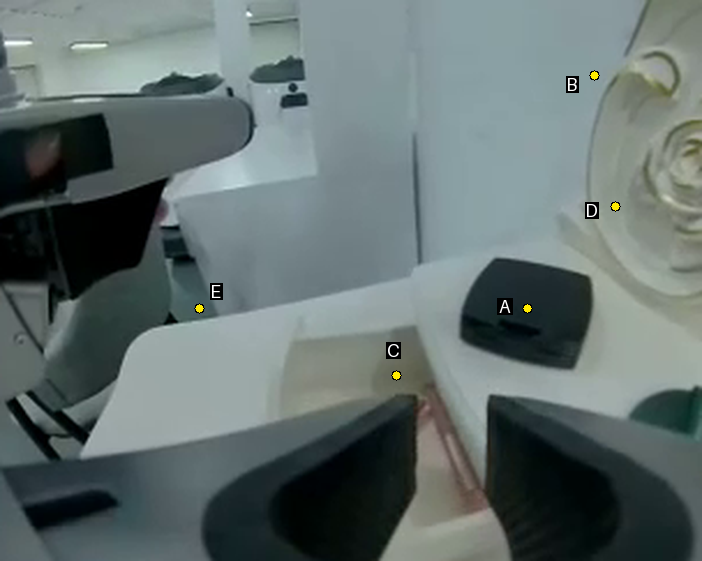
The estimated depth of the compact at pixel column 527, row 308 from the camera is 155 mm.
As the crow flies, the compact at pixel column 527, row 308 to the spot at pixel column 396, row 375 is 122 mm.
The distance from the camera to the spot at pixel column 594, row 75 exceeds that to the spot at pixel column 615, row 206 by 36 mm.
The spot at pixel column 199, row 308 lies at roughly 1911 mm from the camera.
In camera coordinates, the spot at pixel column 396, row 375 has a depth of 251 mm.
